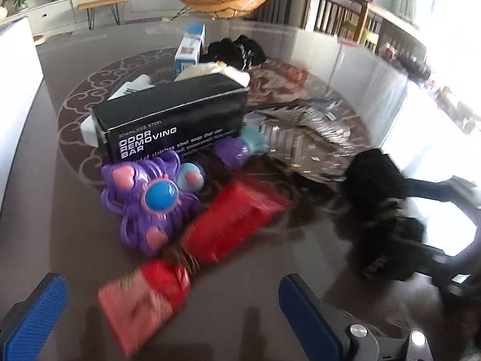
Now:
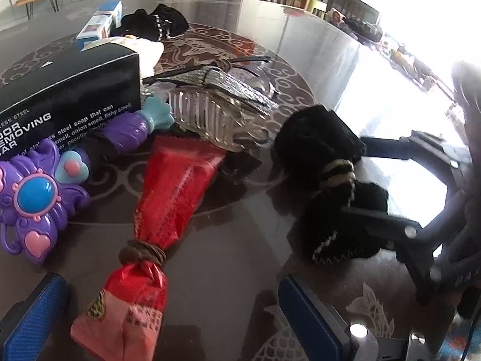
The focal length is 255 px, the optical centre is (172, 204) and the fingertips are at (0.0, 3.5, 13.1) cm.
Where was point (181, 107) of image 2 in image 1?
[274, 139]
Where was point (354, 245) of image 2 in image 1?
[396, 268]
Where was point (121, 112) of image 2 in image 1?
[226, 136]
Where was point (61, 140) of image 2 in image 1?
[178, 152]
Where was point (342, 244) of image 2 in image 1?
[386, 266]
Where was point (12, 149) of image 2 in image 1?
[138, 152]
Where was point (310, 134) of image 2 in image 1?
[372, 175]
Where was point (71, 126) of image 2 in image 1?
[188, 141]
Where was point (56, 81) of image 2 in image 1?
[186, 101]
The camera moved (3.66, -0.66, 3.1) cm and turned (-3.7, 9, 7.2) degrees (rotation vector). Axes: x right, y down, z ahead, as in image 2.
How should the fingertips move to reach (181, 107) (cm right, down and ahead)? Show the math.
In image 1: (274, 139)
Lens distortion: too large to triangulate
Depth by eye ≈ 15.2 cm
Right of the camera ≈ 0.6 cm
Down from the camera ≈ -6.1 cm
From the fingertips = (right, down, depth) - fingertips = (0.6, -6.1, 15.2) - (0.0, 3.5, 13.1) = (0.6, -9.6, 2.1) cm
Between the fingers? no
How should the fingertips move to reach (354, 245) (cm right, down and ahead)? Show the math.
In image 1: (396, 268)
Lens distortion: too large to triangulate
Depth by eye ≈ 11.4 cm
Right of the camera ≈ 10.1 cm
Down from the camera ≈ 2.3 cm
From the fingertips = (right, down, depth) - fingertips = (10.1, 2.3, 11.4) - (0.0, 3.5, 13.1) = (10.1, -1.2, -1.7) cm
Between the fingers? no
